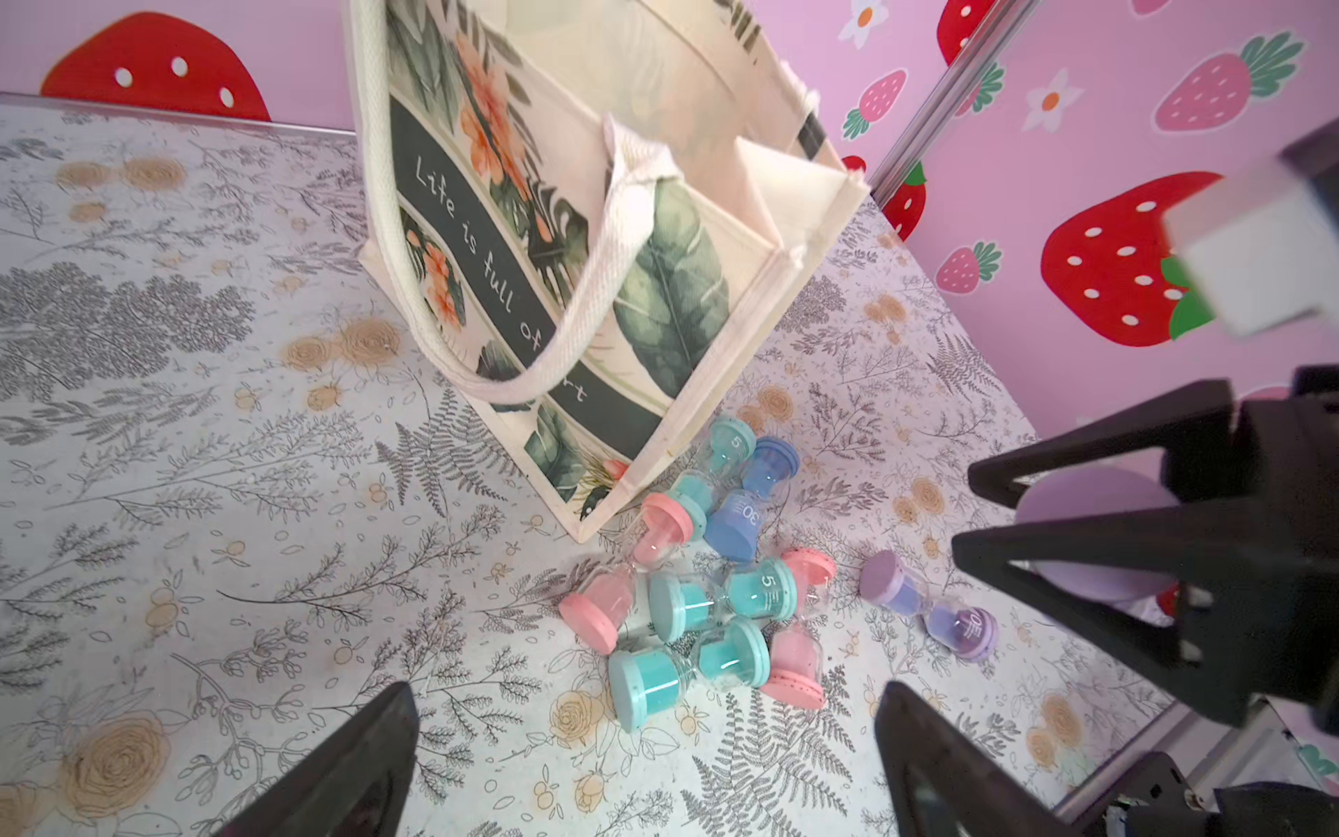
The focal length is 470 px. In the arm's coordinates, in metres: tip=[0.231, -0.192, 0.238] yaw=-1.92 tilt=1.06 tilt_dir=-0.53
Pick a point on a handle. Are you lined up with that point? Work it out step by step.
Handle: pixel (601, 290)
Where the gripper would land if it went straight down: (537, 735)
Gap right in the picture ~ -0.013 m, ignoring height (the point only appears right of the landing spot because of the viewpoint)
Gap up in the picture ~ 0.132 m
Picture right, in the arm's axes = (cos(yaw), sin(yaw)) = (cos(-1.92), sin(-1.92)) = (-0.342, -0.940)
Picture up, in the arm's axes = (-sin(yaw), cos(yaw)) = (0.940, -0.342)
Move = gap right * picture right + gap up * picture up = -0.013 * (-0.342, -0.940) + 0.132 * (0.940, -0.342) = (0.129, -0.033) m
Goal = tip + move = (0.231, -0.192) + (0.129, -0.033) = (0.360, -0.225) m
Distance to move = sqrt(0.129**2 + (-0.033)**2) = 0.133 m
Lined up (within 0.02 m)? 0.133 >= 0.02, so no
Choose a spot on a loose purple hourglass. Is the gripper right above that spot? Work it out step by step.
Loose purple hourglass: pixel (940, 610)
Where the gripper would land if it went straight down: (537, 735)
Gap right in the picture ~ 0.315 m
Gap up in the picture ~ 0.082 m
Picture right, in the arm's axes = (cos(yaw), sin(yaw)) = (cos(-1.92), sin(-1.92)) = (-0.342, -0.940)
Picture up, in the arm's axes = (-sin(yaw), cos(yaw)) = (0.940, -0.342)
Move = gap right * picture right + gap up * picture up = 0.315 * (-0.342, -0.940) + 0.082 * (0.940, -0.342) = (-0.031, -0.324) m
Goal = tip + move = (0.231, -0.192) + (-0.031, -0.324) = (0.200, -0.516) m
Distance to move = sqrt((-0.031)**2 + (-0.324)**2) = 0.325 m
Lined up (within 0.02 m)? 0.325 >= 0.02, so no
